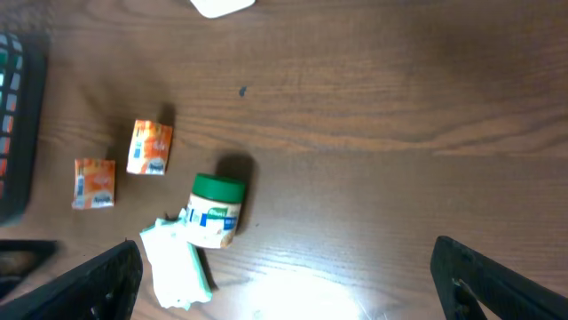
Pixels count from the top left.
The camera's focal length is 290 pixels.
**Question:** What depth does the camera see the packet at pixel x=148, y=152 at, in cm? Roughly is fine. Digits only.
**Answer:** 40

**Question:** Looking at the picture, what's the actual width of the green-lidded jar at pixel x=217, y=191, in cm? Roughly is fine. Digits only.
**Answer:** 6

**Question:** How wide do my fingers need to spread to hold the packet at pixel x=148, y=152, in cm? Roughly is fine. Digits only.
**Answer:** 5

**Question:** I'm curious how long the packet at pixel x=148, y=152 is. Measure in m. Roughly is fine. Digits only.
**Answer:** 0.07

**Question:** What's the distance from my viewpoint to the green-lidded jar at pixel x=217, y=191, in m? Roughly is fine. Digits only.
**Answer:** 0.35

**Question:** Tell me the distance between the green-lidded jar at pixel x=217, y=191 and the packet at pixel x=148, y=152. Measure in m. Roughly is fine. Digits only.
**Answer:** 0.13

